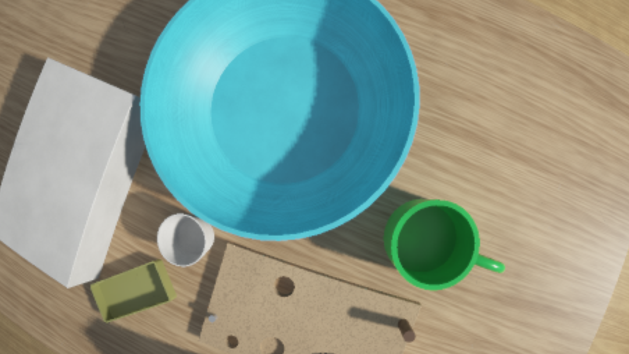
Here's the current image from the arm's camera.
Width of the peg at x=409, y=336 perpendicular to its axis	0.012 m
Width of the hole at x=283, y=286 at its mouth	0.021 m
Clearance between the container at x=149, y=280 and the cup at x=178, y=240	0.028 m
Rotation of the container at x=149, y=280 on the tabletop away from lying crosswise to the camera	22°
